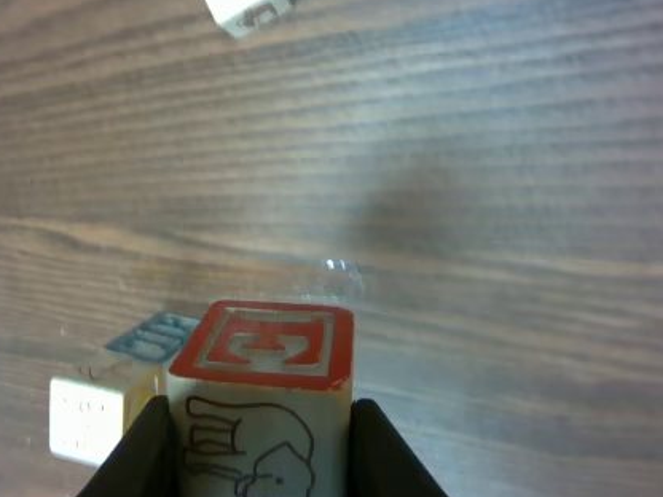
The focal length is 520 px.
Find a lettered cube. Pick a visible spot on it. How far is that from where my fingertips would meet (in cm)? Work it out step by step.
Where the fingertips would meet: pixel (279, 428), depth ≈ 9.5 cm
Lettered cube: pixel (99, 397), depth ≈ 18.5 cm
Forward = object depth - fingertip depth = 18.5 - 9.5 = 9.0 cm
Right of the fingertips ≈ -6.5 cm
Down from the fingertips ≈ 2.2 cm
Total distance = √(forward² + right² + down²) = √(9.0² + (-6.5)² + 2.2²) = 11.3 cm
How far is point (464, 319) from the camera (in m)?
0.236
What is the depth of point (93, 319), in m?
0.286
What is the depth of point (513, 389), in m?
0.235
